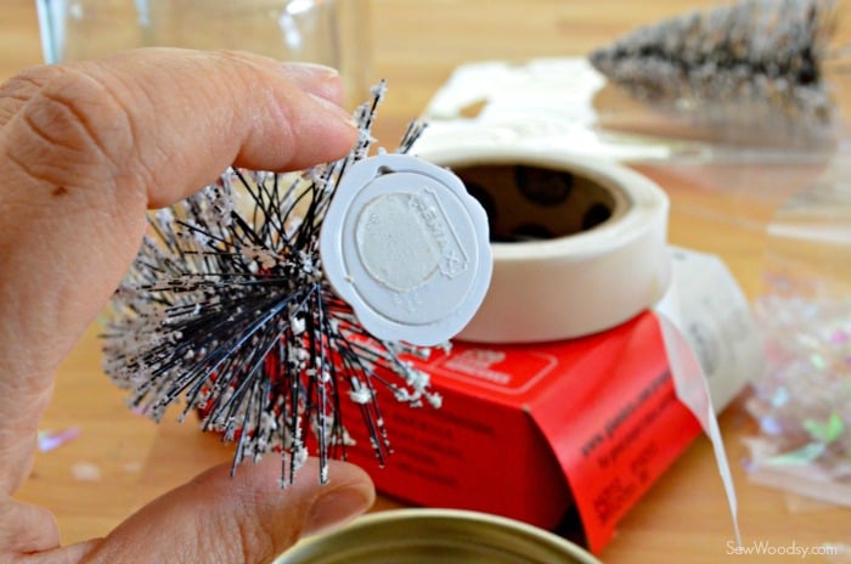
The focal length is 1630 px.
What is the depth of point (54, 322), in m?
0.278
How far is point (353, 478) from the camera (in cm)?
33.1
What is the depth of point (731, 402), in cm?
45.1
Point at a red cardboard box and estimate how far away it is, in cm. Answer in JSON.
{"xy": [537, 429], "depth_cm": 38.3}
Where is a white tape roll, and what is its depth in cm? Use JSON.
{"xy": [567, 244], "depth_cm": 39.7}
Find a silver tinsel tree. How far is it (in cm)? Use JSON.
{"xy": [257, 317], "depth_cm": 30.8}
